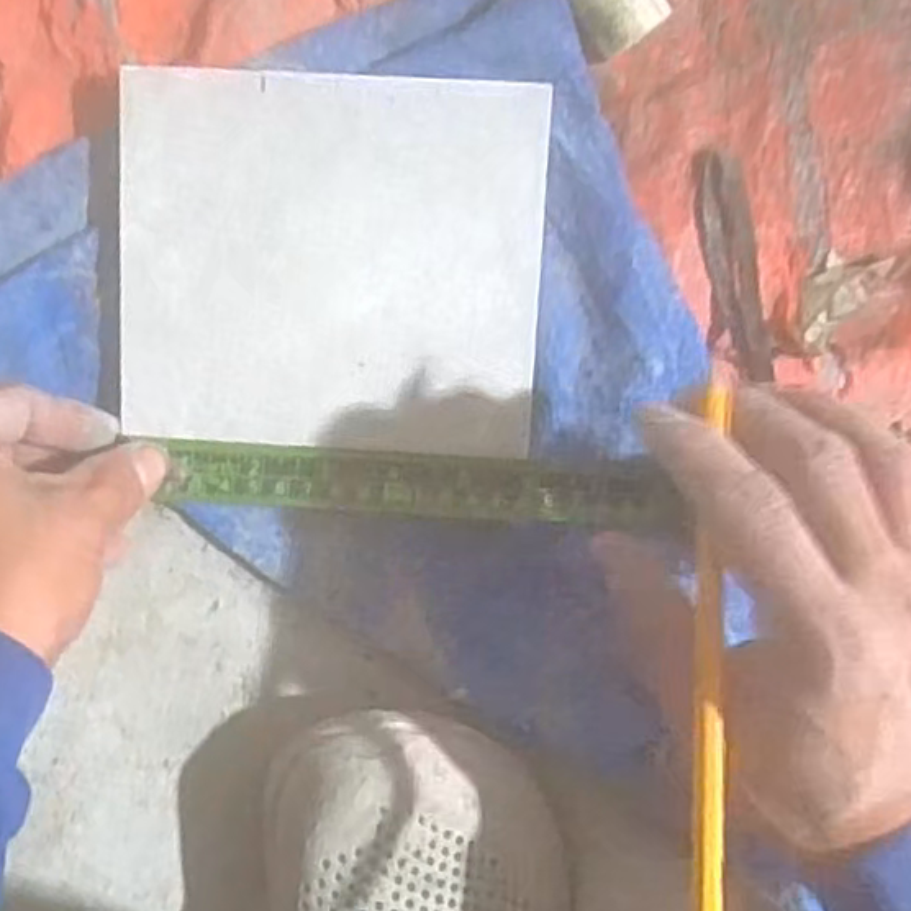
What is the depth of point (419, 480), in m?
0.382
